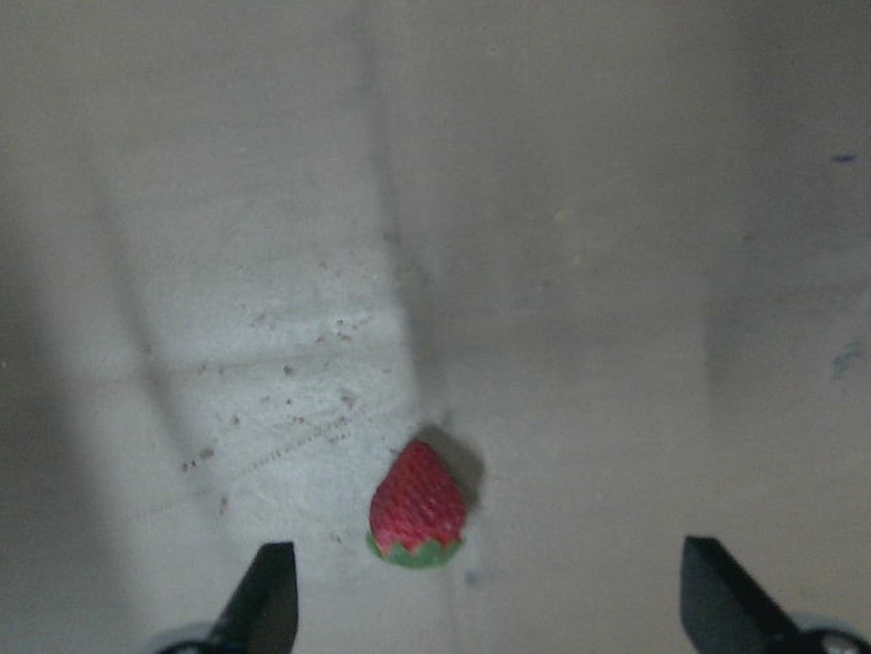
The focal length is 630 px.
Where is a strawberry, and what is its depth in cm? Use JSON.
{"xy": [418, 507], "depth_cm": 19.3}
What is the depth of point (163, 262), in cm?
19.9
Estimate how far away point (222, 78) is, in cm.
18.7
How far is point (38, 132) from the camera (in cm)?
19.3
